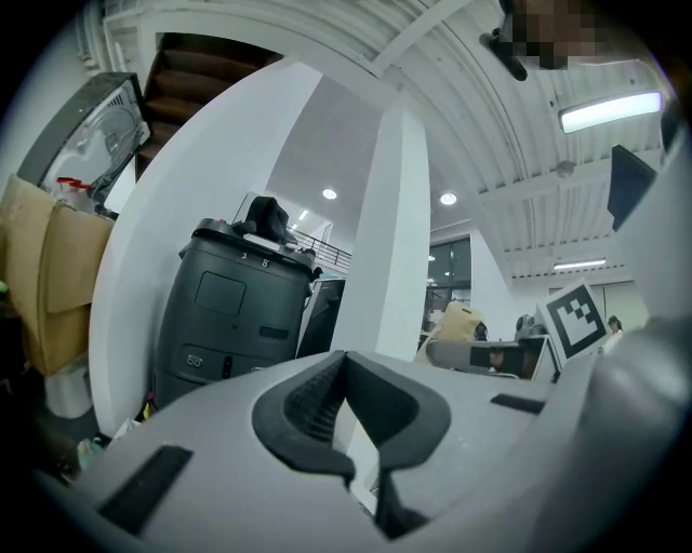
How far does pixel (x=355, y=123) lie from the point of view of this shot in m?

3.04m

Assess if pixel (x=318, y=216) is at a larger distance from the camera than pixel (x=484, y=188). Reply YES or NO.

YES

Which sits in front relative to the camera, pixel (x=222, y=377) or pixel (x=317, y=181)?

pixel (x=222, y=377)

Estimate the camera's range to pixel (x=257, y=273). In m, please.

0.55m

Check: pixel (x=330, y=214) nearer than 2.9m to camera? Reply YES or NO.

NO

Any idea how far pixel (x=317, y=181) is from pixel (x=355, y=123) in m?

2.21m

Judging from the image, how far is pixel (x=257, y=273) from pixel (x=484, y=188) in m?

2.56m

